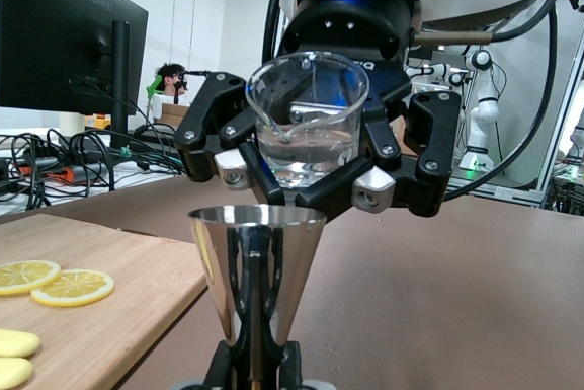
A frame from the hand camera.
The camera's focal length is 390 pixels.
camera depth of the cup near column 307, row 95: 0.198 m.
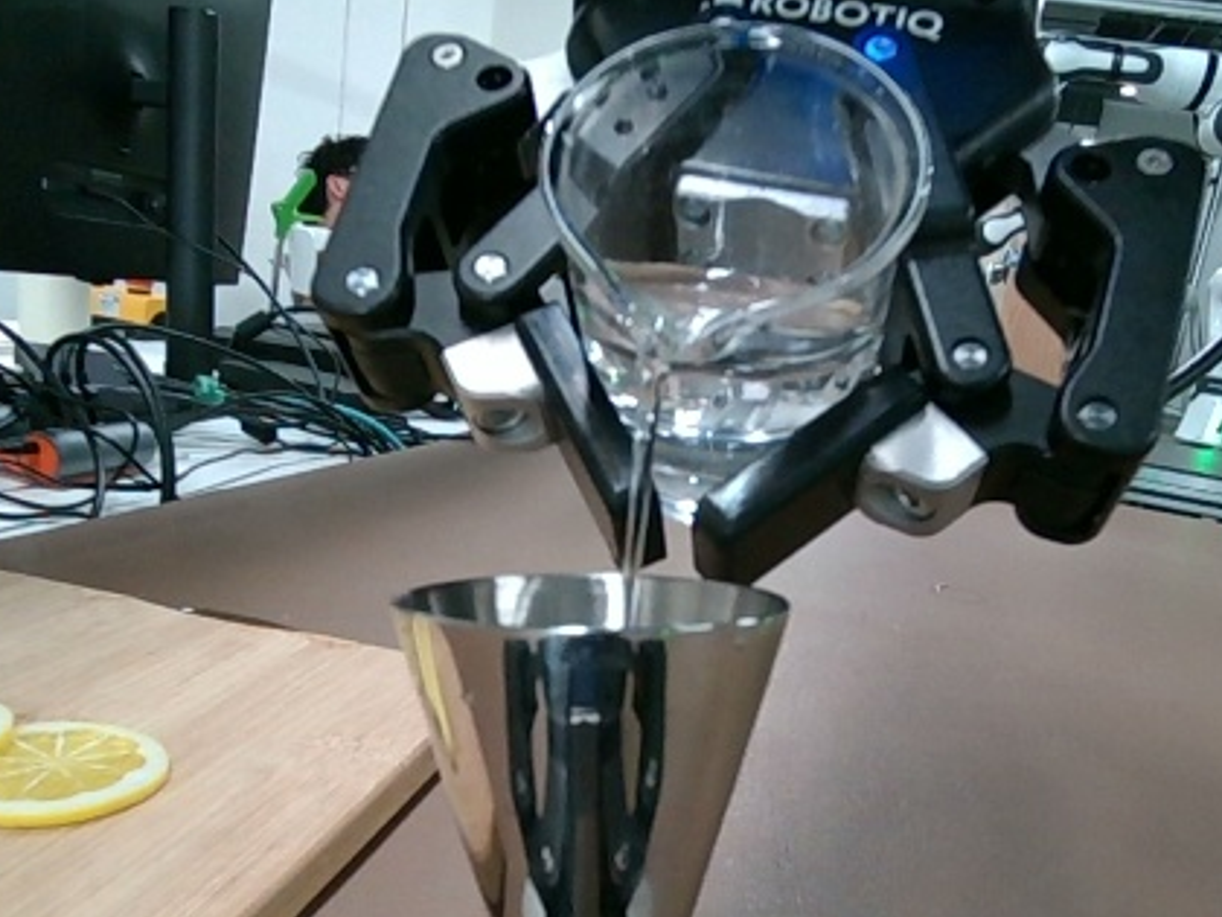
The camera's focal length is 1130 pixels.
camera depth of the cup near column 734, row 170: 0.187 m.
